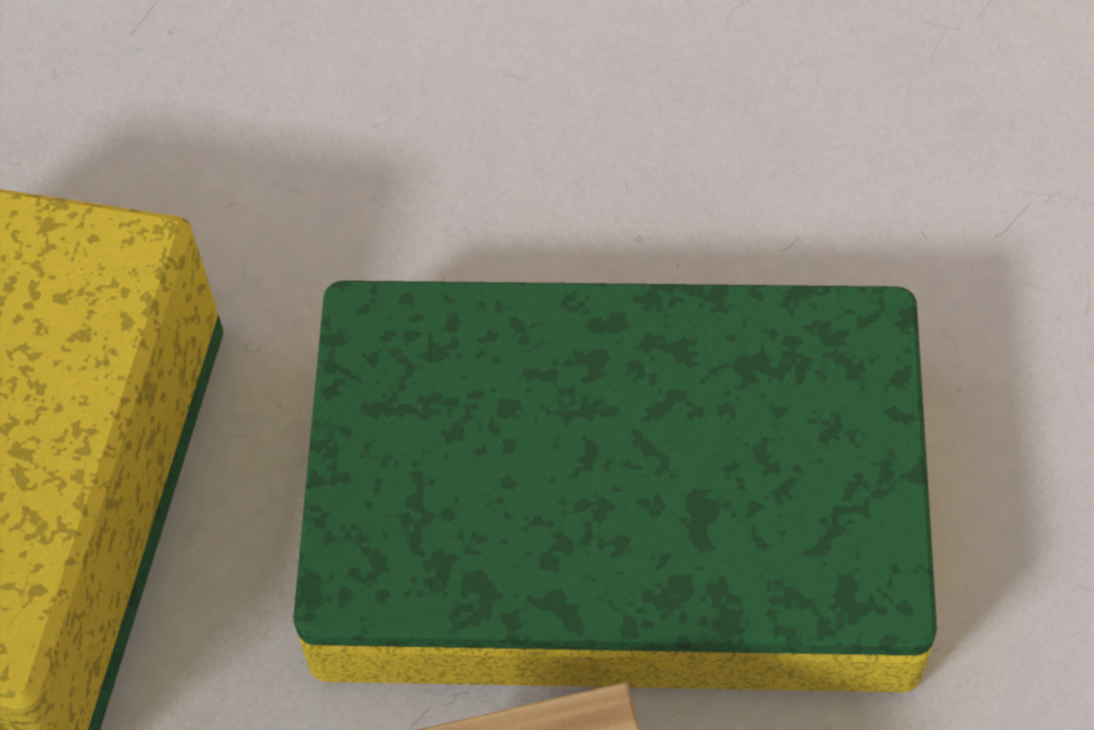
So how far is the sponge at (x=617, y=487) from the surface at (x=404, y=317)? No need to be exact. approx. 5 centimetres
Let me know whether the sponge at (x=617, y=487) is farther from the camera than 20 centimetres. yes
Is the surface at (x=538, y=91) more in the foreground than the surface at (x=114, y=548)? no
